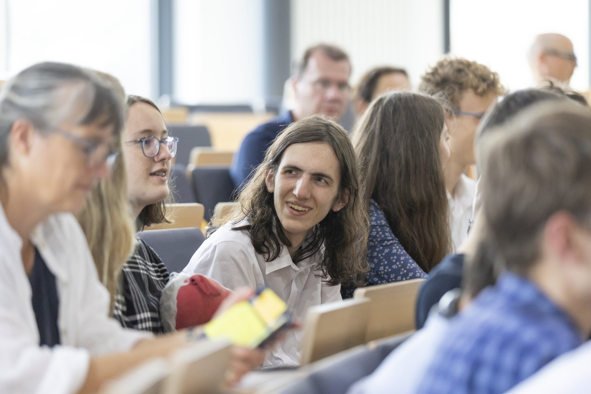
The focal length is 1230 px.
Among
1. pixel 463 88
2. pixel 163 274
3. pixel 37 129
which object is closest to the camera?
pixel 37 129

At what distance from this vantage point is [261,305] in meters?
2.12

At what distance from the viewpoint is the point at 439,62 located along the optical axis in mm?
5633

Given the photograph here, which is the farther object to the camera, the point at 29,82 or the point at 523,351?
the point at 29,82

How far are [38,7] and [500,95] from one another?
840 cm

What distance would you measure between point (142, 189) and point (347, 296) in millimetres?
852

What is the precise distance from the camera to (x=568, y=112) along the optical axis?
1.80 m

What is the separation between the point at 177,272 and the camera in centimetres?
354

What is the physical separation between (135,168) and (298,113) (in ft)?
13.1

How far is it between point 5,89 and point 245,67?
13507mm

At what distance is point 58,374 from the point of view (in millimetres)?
1933

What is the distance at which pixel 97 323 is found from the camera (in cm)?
246

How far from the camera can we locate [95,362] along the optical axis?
2.04 meters

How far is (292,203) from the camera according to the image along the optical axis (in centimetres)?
390

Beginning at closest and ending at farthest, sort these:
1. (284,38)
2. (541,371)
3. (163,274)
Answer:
1. (541,371)
2. (163,274)
3. (284,38)

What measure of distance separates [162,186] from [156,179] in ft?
0.10

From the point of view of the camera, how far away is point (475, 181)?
6.08 meters

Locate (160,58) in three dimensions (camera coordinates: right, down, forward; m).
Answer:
(-1.65, -1.69, 15.03)

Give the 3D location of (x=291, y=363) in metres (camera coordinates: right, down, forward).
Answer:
(-0.01, 0.50, 3.68)

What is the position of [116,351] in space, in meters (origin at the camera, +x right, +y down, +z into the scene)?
(-0.36, 0.31, 2.44)

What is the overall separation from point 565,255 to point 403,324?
1.27 meters

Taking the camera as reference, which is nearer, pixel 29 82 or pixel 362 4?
pixel 29 82

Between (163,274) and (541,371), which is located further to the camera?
(163,274)
